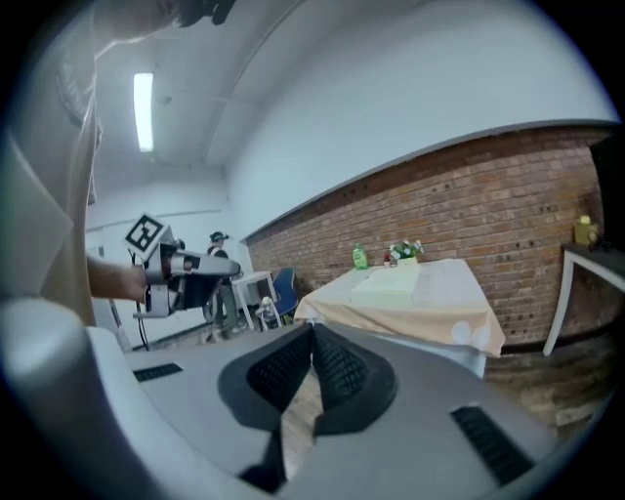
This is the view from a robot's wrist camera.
Query: What's the distance to pixel (191, 261) from the camera position (mm)? No need to be exact. Say it as you would aloud.
Result: one hundred eighty-one millimetres
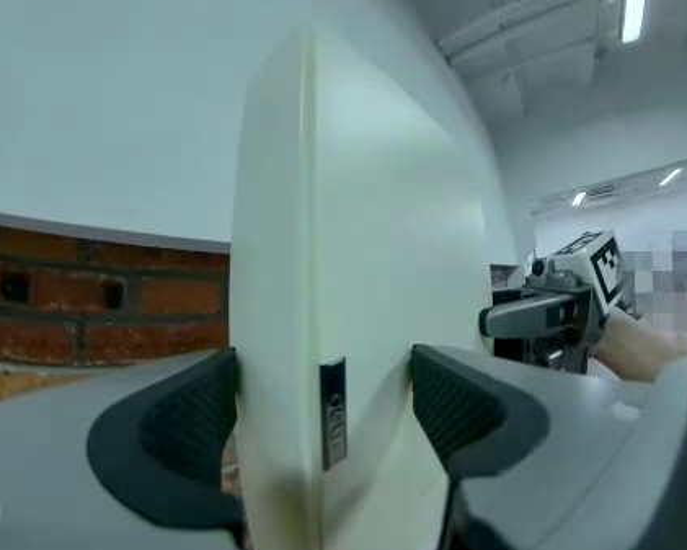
Query: What's the distance to pixel (366, 395) from the camera position (mm)? No need to be exact. Say it as you would aloud.
Result: eighty-three millimetres
